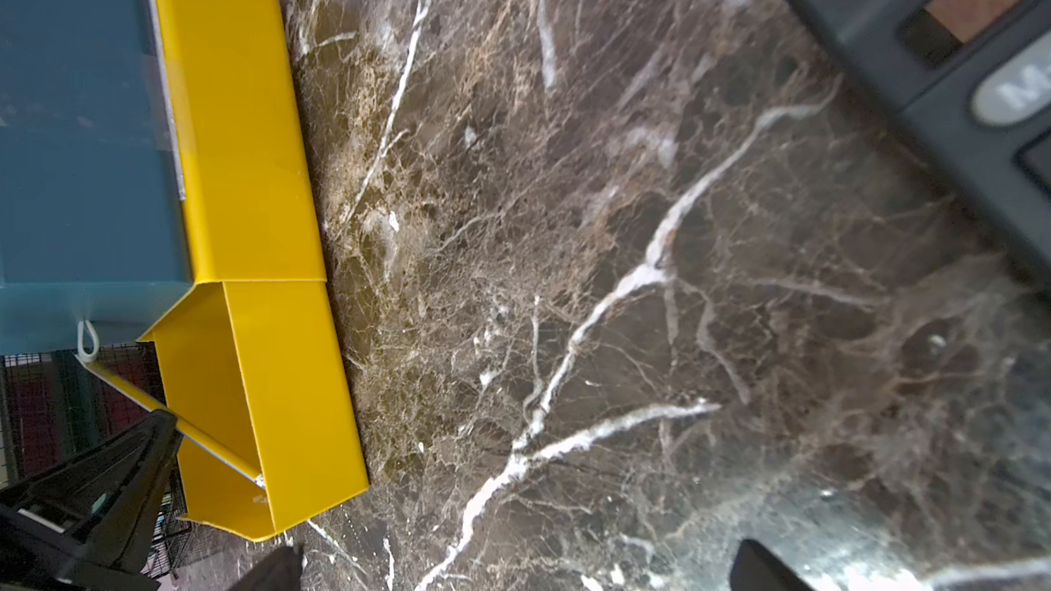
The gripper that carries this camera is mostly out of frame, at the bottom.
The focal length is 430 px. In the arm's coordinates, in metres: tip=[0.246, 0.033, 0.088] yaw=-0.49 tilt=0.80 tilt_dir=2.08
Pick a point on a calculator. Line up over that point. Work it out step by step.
Calculator: pixel (988, 78)
Going straight down, the gripper lands at: (652, 466)
Offset right in the image ≈ 0.074 m
Offset up in the image ≈ 0.096 m
Image right, in the arm's axes = (cos(yaw), sin(yaw)) = (cos(-0.49), sin(-0.49)) = (0.882, -0.471)
Image up, in the arm's axes = (-sin(yaw), cos(yaw)) = (0.471, 0.882)
Move = offset right × image right + offset up × image up = 0.074 × (0.882, -0.471) + 0.096 × (0.471, 0.882) = (0.110, 0.050) m
New position = tip + move = (0.246, 0.033) + (0.110, 0.050) = (0.356, 0.083) m
Length of the move = √(0.110² + 0.050²) = 0.121 m
Lined up already (within 0.02 m)? 0.121 ≥ 0.02, so no
